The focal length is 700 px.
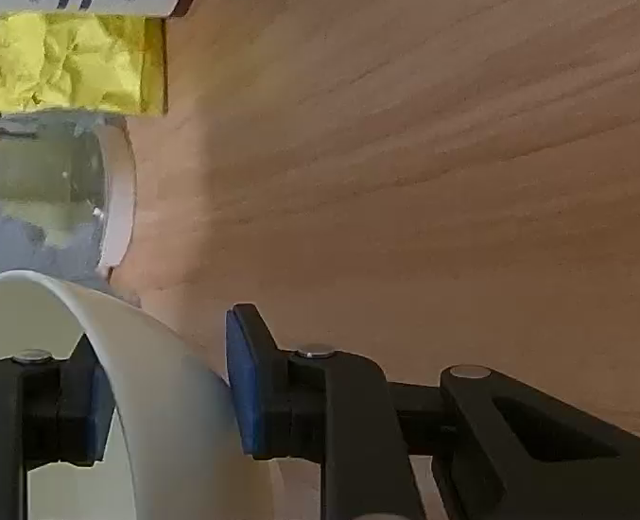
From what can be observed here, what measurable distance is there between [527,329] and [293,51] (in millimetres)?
221

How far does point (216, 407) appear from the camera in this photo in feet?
0.392

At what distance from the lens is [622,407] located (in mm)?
221

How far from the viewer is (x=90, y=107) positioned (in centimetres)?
55.6

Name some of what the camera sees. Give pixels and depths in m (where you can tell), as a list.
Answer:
- crumpled yellow packet [61, 68]: 0.544 m
- clear glass jar [43, 182]
- wooden tabletop [562, 78]: 0.235 m

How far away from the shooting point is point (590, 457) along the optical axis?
0.255ft

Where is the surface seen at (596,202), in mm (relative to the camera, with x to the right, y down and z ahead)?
(95, -17, 229)

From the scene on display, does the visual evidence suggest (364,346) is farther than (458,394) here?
Yes

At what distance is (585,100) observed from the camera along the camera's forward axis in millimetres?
228

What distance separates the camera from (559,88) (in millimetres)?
237

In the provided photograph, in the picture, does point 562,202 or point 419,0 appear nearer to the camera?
point 562,202

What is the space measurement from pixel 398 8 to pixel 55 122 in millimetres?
469

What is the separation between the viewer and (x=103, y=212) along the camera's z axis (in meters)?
0.649

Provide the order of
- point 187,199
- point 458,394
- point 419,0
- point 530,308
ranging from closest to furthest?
1. point 458,394
2. point 530,308
3. point 419,0
4. point 187,199

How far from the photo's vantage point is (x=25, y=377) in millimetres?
92

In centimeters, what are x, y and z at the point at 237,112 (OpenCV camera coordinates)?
(-5.4, -9.8, 46.1)

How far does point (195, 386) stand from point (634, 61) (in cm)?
17.5

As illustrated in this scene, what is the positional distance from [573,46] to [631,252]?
0.073m
